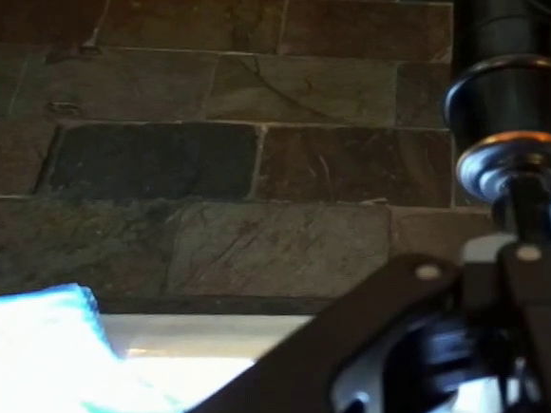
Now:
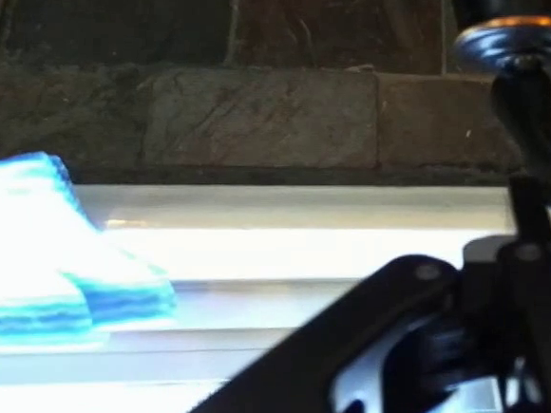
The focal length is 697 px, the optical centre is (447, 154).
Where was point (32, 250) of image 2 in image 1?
[56, 378]
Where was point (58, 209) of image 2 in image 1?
[84, 338]
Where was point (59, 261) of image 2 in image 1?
[79, 390]
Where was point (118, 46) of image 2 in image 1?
[151, 182]
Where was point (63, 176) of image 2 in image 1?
[92, 306]
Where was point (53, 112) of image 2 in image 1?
[86, 244]
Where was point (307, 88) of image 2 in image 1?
[323, 221]
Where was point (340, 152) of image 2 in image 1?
[353, 282]
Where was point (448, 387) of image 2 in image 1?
on the gripper
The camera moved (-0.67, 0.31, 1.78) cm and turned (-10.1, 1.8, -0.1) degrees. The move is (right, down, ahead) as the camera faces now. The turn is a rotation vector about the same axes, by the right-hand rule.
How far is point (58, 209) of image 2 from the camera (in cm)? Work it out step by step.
Same point in image 1: (84, 338)
Lens distortion: small
Corrected for the turn = (84, 338) rotated by (10.1, -1.8, 0.1) degrees = (67, 212)
Parallax in x = 67 - 58 = 9 px, too small to triangulate
Estimated depth ~ 24.0 cm
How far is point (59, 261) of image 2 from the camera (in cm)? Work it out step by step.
Same point in image 1: (79, 390)
Lens distortion: small
Corrected for the turn = (79, 390) rotated by (10.1, -1.8, 0.1) degrees = (67, 262)
Parallax in x = 67 - 59 = 8 px, too small to triangulate
Estimated depth ~ 27.1 cm
